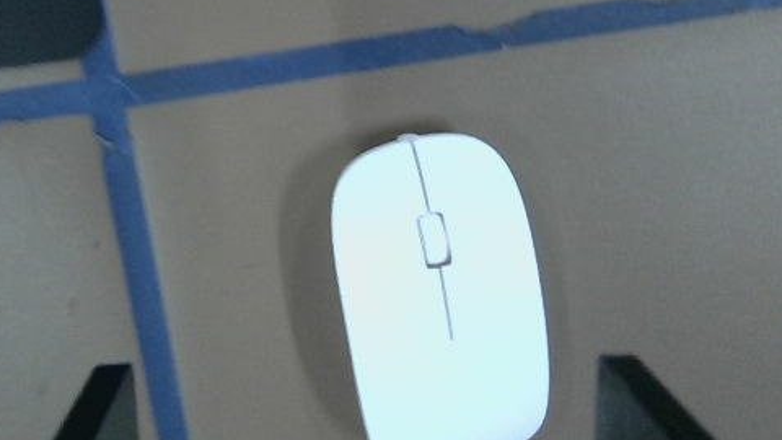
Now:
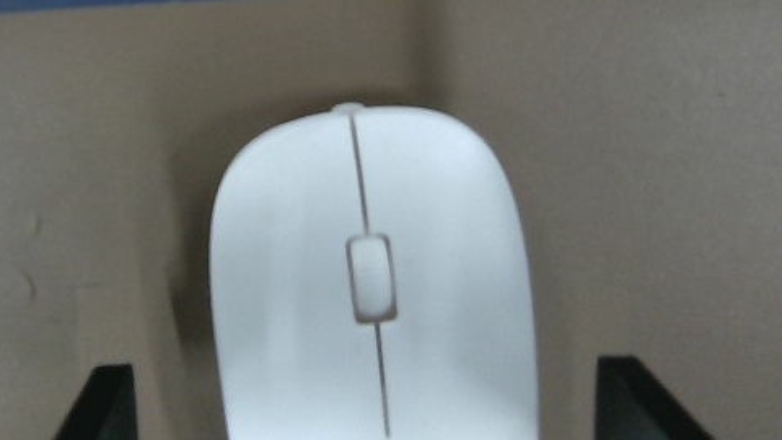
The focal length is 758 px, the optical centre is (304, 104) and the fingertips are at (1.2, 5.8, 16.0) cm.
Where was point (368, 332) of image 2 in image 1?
[435, 273]
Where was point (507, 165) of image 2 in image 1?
[511, 165]
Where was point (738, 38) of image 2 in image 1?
[646, 72]
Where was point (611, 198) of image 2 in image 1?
[580, 180]
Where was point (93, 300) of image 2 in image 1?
[249, 276]
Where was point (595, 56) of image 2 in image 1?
[558, 92]
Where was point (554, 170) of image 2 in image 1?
[541, 165]
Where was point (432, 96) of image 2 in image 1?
[460, 127]
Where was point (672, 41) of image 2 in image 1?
[605, 78]
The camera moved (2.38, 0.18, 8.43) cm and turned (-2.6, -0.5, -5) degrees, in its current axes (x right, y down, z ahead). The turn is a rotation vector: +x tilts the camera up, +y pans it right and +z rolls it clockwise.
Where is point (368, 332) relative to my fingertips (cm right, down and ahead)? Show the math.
Same point in image 1: (435, 273)
Lens distortion: small
With the camera's turn undone = (435, 273) rotated by (2.6, 0.5, 5) degrees = (427, 248)
Parallax in y = 248 − 332 = -84 px
Pixels from centre = 248 − 104 = 144 px
Depth = (focal length × move down − pixels from centre × move ahead) ÷ parallax = (758 × 0.18 − 144 × 8.43) ÷ (-84) = (136.44 − 1213.92) ÷ (-84) = -1077.48 ÷ (-84) = 12.8 cm
Right of the camera = (x − centre x) × depth ÷ focal length = (368 − 304) × 12.8 ÷ 758 = 1.1 cm
Down from the camera = (y − centre y) × depth ÷ focal length = (332 − 104) × 12.8 ÷ 758 = 3.9 cm
Offset = (right, down, depth) − fingertips = (1.1, 3.9, 12.8) − (1.2, 5.8, 16.0) = (-0.1, -1.9, -3.2) cm
Between the fingers? no
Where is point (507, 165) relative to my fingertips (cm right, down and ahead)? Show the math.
Same point in image 1: (511, 165)
Lens distortion: small
With the camera's turn undone = (511, 165) rotated by (2.6, 0.5, 5) degrees = (513, 149)
Parallax in y = 149 − 165 = -16 px
Pixels from centre = 149 − 104 = 45 px
Depth = (focal length × move down − pixels from centre × move ahead) ÷ parallax = (758 × 0.18 − 45 × 8.43) ÷ (-16) = (136.44 − 379.35) ÷ (-16) = -242.91 ÷ (-16) = 15.2 cm
Right of the camera = (x − centre x) × depth ÷ focal length = (507 − 304) × 15.2 ÷ 758 = 4.1 cm
Down from the camera = (y − centre y) × depth ÷ focal length = (165 − 104) × 15.2 ÷ 758 = 1.2 cm
Offset = (right, down, depth) − fingertips = (4.1, 1.2, 15.2) − (1.2, 5.8, 16.0) = (2.9, -4.6, -0.8) cm
Between the fingers? no
